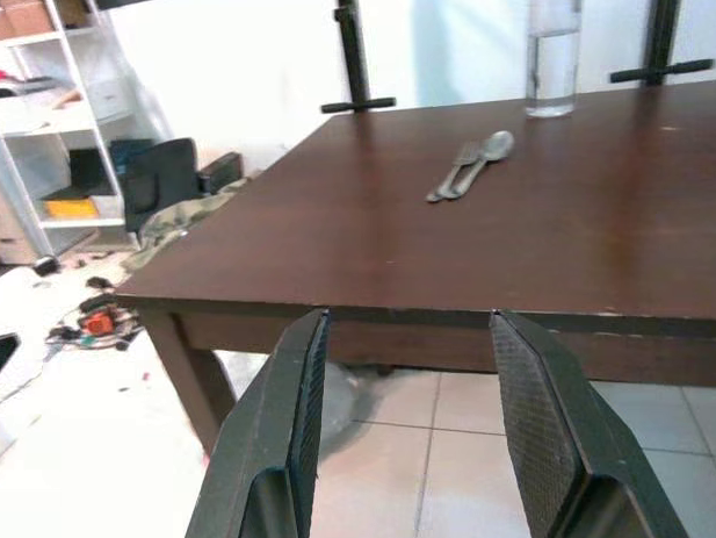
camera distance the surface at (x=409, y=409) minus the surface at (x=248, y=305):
69.9 cm
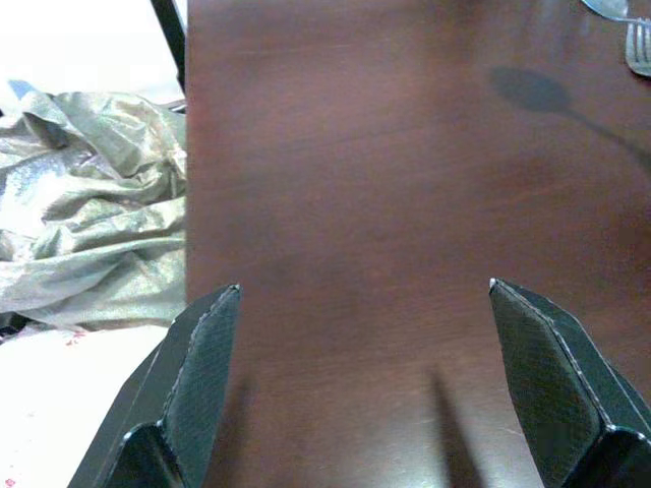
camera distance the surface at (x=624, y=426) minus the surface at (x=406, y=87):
-22.0 cm
